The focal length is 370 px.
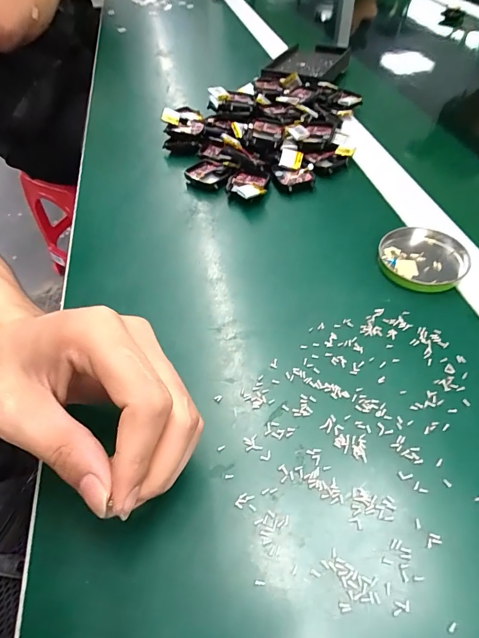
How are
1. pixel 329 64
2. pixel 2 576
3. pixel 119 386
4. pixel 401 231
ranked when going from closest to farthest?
pixel 119 386, pixel 2 576, pixel 401 231, pixel 329 64

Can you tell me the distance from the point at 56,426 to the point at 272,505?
0.114 metres

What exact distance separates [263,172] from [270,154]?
1.15 inches

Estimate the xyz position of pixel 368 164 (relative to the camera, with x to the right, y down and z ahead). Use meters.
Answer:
(0.140, -0.168, 0.406)

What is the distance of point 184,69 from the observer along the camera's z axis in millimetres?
1149

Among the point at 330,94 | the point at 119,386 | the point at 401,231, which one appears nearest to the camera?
the point at 119,386

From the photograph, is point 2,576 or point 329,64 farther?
point 329,64

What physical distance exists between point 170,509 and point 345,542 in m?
0.090

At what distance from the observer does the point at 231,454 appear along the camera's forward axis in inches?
8.29

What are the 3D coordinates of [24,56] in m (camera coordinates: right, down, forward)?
(-0.466, -0.568, 0.815)

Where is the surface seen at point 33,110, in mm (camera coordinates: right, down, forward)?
(-469, -474, 856)

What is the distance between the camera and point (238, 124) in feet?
1.321

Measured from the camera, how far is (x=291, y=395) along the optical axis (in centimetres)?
23.1

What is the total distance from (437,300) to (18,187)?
4.728ft

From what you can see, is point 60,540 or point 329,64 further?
point 329,64

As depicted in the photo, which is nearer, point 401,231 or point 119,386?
point 119,386

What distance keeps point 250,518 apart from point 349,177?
0.325 meters

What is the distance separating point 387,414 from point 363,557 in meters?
0.076

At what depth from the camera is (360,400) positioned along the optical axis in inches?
8.83

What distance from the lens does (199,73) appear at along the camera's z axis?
3.487 feet

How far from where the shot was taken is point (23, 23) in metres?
0.640

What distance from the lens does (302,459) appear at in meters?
0.206

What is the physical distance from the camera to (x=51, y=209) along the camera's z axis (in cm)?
142.2
